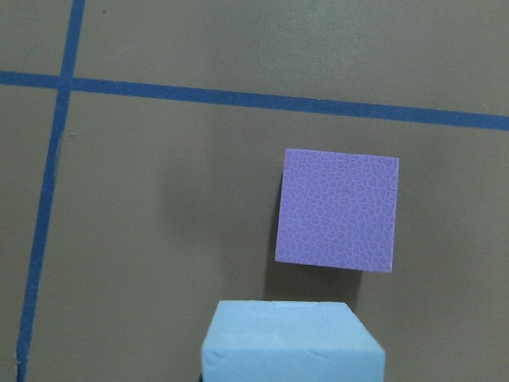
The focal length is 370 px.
<question>Determine whether the purple block seen at (338, 196) is wider than 100 mm. Write 1 for yes and 0 for no.</question>
<answer>0</answer>
<question>The purple block seen at (338, 196) from the blue block seen at (267, 341), distance?</question>
<answer>97 mm.</answer>
